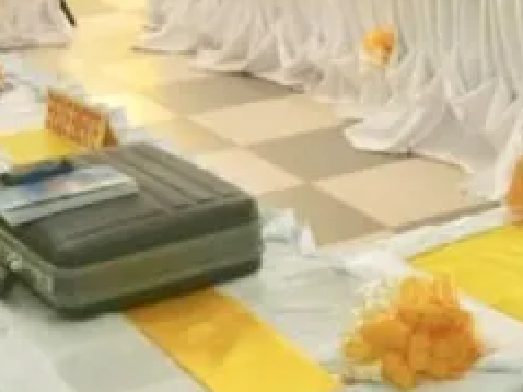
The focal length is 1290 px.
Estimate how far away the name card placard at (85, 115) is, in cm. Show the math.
Opposite edges: (45, 107), (118, 139)
True size ≈ 14.7 cm
Size in the image = √((118 - 45)² + (139 - 107)²) = 80 px
Depth = focal length · true size / size in the image = 1290 · 14.7 / 80 = 237.0 cm
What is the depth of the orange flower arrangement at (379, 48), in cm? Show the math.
Opposite edges: (380, 26), (380, 65)
True size ≈ 14.6 cm
Size in the image = 65 - 26 = 39 px
Depth = focal length · true size / size in the image = 1290 · 14.6 / 39 = 482.9 cm
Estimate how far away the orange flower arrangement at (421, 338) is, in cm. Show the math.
Opposite edges: (341, 349), (485, 348)
True size ≈ 15.8 cm
Size in the image = √((485 - 341)² + (349 - 348)²) = 144 px
Depth = focal length · true size / size in the image = 1290 · 15.8 / 144 = 141.5 cm
